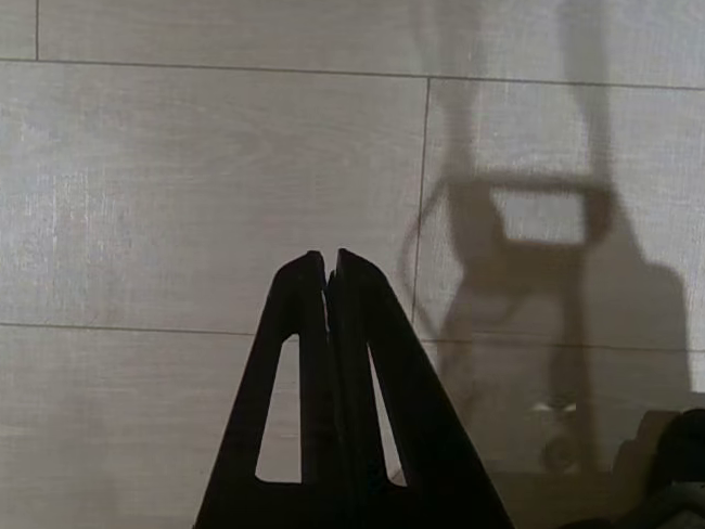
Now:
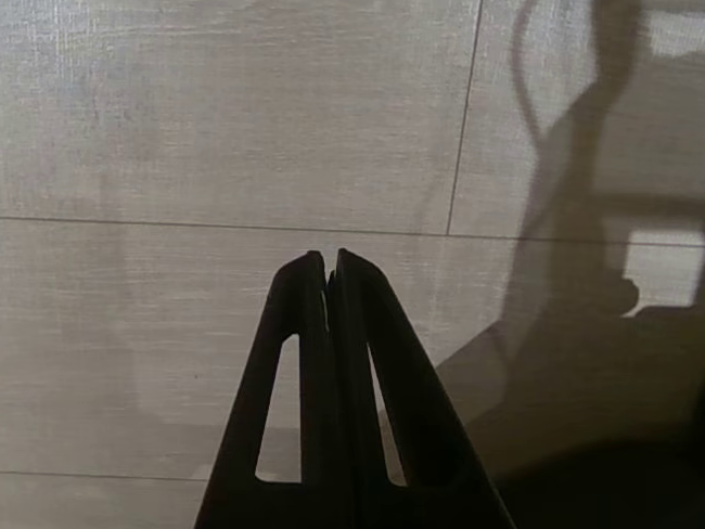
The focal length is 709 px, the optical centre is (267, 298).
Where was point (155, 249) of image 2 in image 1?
[171, 352]
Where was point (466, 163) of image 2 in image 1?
[422, 279]
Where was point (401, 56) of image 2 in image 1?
[365, 199]
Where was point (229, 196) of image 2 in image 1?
[233, 307]
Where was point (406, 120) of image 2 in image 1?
[371, 247]
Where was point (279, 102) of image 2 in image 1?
[272, 233]
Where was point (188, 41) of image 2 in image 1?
[203, 188]
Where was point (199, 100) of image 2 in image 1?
[210, 231]
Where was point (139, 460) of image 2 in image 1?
out of view
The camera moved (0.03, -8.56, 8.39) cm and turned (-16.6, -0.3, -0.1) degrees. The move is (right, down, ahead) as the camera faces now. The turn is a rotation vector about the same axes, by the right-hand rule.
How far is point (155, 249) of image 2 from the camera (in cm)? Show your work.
Same point in image 1: (171, 352)
Lens distortion: small
Corrected for the turn = (171, 352) rotated by (16.6, 0.3, 0.1) degrees = (173, 144)
Shift in y = 144 - 249 = -105 px
Pixels from centre = 144 - 298 = -154 px
Depth = (focal length * move down - pixels from centre * move ahead) / shift = (709 * (-8.56) - (-154) * 8.39) / (-105) = (-6069.04 - (-1292.06)) / (-105) = -4776.98 / (-105) = 45.5 cm
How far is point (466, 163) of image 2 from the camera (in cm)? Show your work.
Same point in image 1: (422, 279)
Lens distortion: small
Corrected for the turn = (422, 279) rotated by (16.6, 0.3, 0.1) degrees = (434, 66)
Shift in y = 66 - 163 = -97 px
Pixels from centre = 66 - 298 = -232 px
Depth = (focal length * move down - pixels from centre * move ahead) / shift = (709 * (-8.56) - (-232) * 8.39) / (-97) = (-6069.04 - (-1946.48)) / (-97) = -4122.56 / (-97) = 42.5 cm
